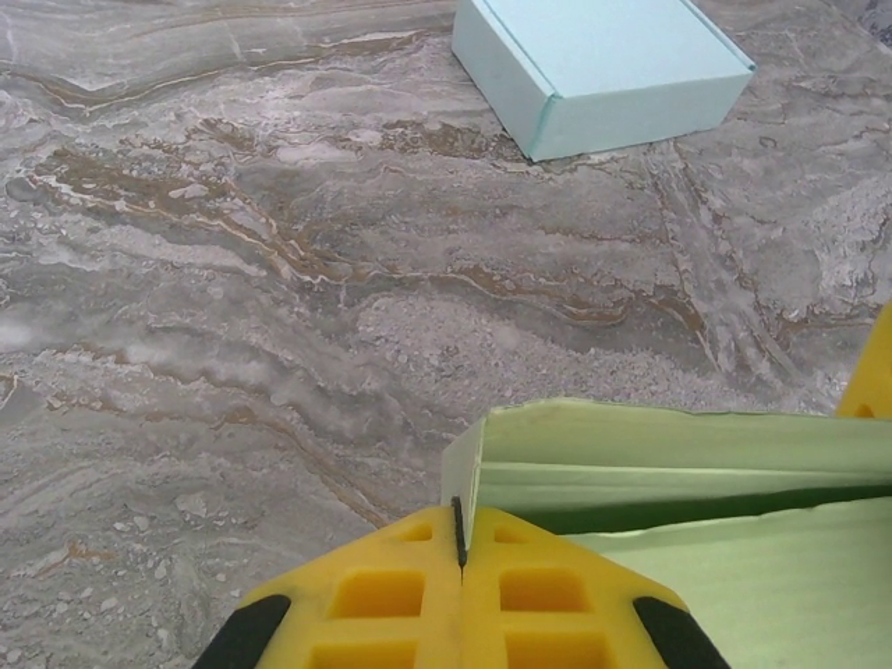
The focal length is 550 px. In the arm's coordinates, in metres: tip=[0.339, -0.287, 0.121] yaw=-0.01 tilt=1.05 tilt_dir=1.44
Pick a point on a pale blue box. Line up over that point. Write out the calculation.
Pale blue box: at (577, 75)
Spot straight below the gripper: (395, 615)
Gap right in the picture ~ 0.075 m
Gap up in the picture ~ 0.248 m
Picture right, in the arm's axes = (cos(yaw), sin(yaw)) = (cos(-0.01), sin(-0.01)) = (1.000, -0.010)
Picture up, in the arm's axes = (-sin(yaw), cos(yaw)) = (0.010, 1.000)
Move = gap right * picture right + gap up * picture up = 0.075 * (1.000, -0.010) + 0.248 * (0.010, 1.000) = (0.077, 0.247) m
New position = tip + move = (0.339, -0.287) + (0.077, 0.247) = (0.416, -0.040) m
Distance to move = sqrt(0.077**2 + 0.247**2) = 0.259 m
Lined up already (within 0.02 m)? 0.259 >= 0.02, so no
